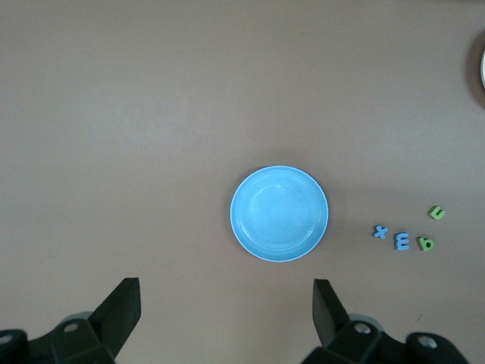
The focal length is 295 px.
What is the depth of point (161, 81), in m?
0.601
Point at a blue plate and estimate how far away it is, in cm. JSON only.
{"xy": [280, 213], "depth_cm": 61.9}
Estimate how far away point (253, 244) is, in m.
0.620
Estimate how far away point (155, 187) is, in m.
0.624
